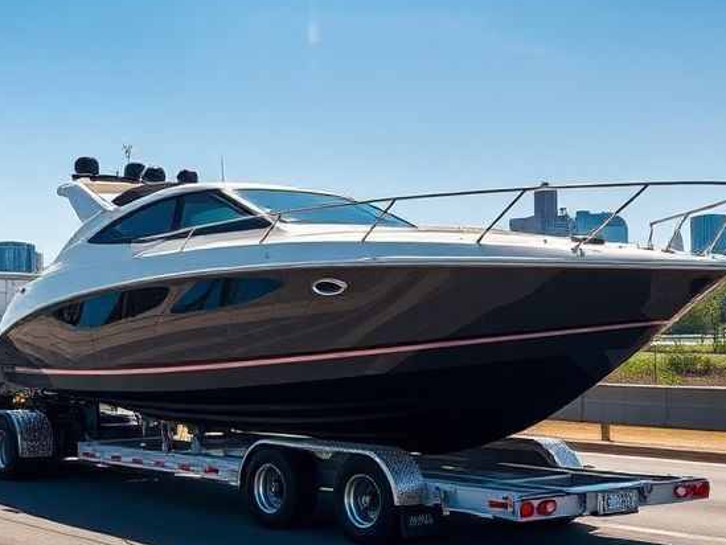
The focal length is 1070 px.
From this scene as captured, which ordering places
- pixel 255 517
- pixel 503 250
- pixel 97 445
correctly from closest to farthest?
pixel 503 250 < pixel 255 517 < pixel 97 445

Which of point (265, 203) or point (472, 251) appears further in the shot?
point (265, 203)

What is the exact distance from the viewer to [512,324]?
8.67 m

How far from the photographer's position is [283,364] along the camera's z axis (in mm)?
9813

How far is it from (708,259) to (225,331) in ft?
14.5

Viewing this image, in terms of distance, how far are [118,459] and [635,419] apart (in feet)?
30.7

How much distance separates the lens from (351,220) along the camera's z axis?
35.2 ft

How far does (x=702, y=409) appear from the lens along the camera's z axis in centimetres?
1717

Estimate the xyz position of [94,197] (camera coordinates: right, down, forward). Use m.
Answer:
(-3.42, -0.95, 13.61)

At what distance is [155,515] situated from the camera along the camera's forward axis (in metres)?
11.1

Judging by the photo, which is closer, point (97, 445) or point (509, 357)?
point (509, 357)

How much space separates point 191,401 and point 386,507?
10.0 ft

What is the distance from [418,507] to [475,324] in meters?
1.60

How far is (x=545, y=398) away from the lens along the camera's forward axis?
9.34 metres

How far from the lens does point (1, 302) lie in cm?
1569

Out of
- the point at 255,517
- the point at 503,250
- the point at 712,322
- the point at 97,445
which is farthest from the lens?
the point at 712,322

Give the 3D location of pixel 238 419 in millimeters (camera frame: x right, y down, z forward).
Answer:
(-1252, 1485, 10769)

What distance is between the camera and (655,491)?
29.1ft

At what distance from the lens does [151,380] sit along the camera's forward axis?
11.4m

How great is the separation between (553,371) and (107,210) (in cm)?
628

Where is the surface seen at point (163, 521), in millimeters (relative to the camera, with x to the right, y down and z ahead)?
(-1994, 2490, 10654)

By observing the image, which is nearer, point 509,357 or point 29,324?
point 509,357

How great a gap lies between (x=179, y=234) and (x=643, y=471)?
23.2ft
